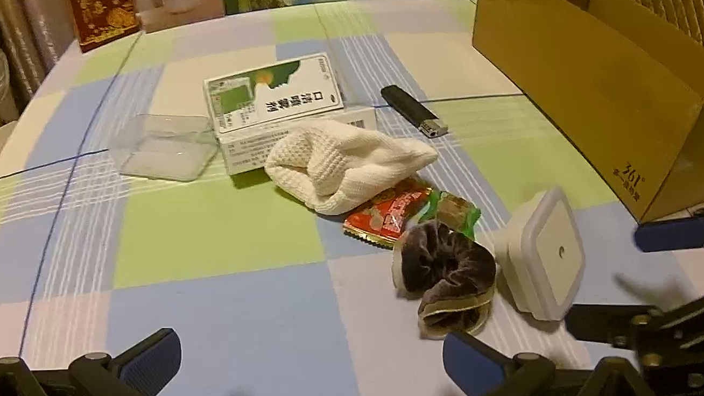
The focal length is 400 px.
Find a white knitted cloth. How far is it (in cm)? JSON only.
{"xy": [333, 166], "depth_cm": 26.1}
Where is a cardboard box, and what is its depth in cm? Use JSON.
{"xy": [647, 132], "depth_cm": 23.4}
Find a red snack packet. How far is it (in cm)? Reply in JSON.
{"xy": [381, 222], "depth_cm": 26.6}
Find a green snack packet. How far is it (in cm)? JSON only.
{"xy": [446, 207], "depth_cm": 27.0}
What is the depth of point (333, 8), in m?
0.569
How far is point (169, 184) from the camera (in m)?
0.323
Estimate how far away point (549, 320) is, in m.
0.221
